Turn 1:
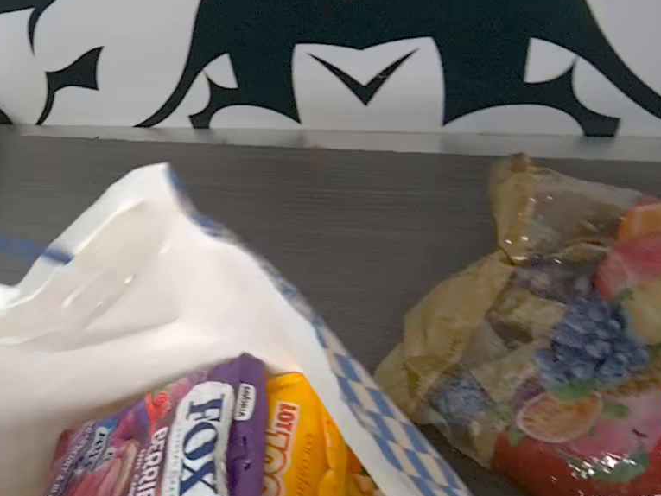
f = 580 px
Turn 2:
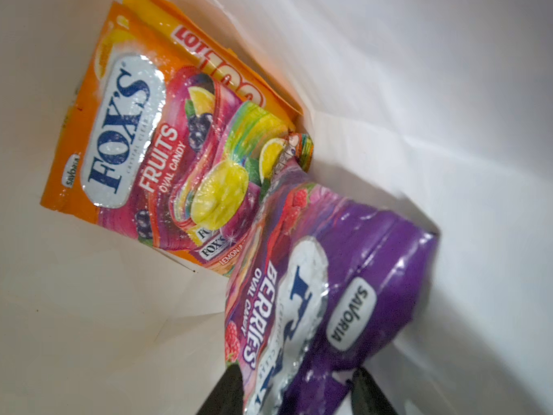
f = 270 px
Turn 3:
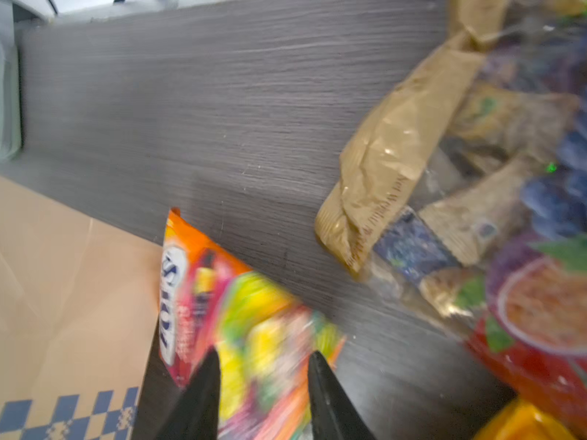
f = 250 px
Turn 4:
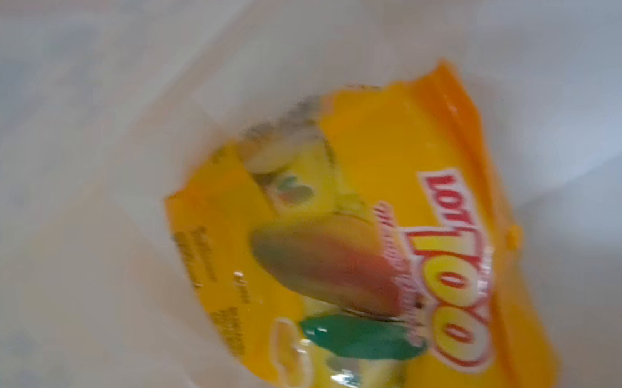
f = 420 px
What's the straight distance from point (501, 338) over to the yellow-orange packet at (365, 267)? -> about 5.4 centimeters
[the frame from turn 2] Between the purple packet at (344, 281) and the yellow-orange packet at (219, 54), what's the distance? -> about 15.3 centimeters
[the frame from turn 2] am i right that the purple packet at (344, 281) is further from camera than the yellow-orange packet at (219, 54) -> no
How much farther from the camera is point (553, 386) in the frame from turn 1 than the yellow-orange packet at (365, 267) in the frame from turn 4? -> 18.5 centimeters
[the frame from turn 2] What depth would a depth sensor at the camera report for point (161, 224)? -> about 20.0 centimeters
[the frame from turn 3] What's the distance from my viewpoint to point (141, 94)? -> about 25.0 centimeters
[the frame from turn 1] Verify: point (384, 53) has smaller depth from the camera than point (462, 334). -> no
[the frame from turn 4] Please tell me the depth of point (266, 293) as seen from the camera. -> about 20.9 centimeters
